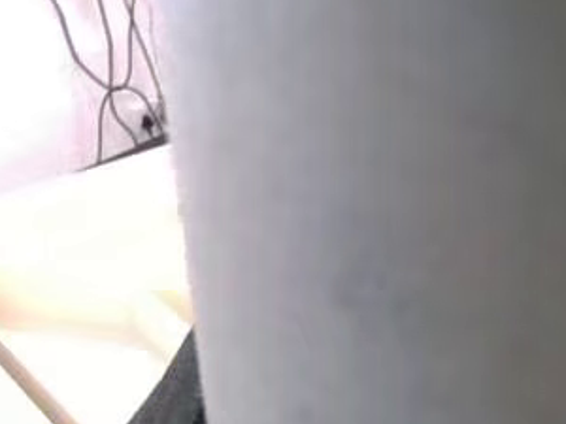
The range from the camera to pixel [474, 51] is 4.3 centimetres.
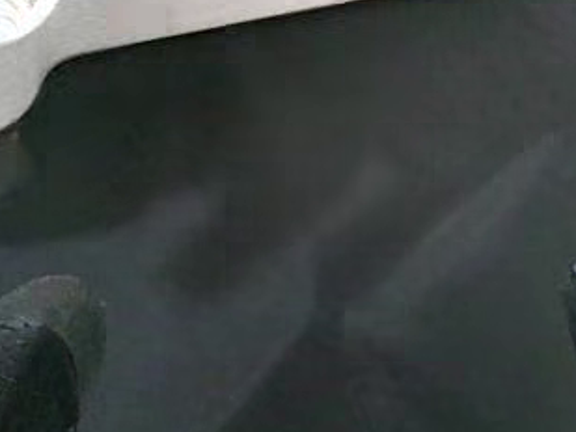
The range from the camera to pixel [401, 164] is 21.3 centimetres.
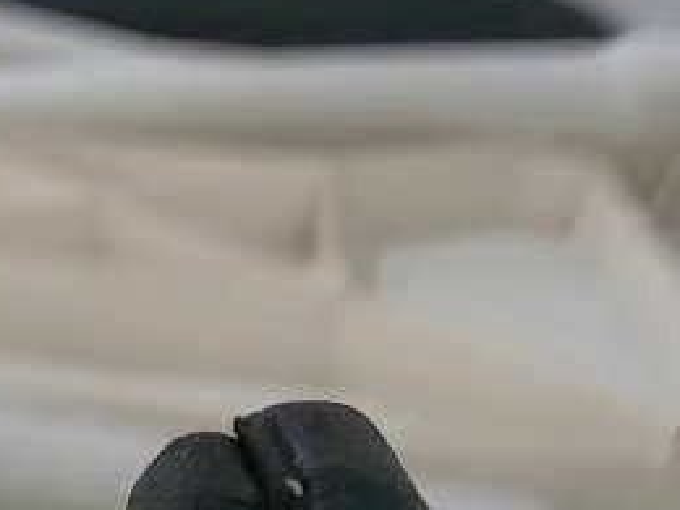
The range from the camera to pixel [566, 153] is 41.7 centimetres.
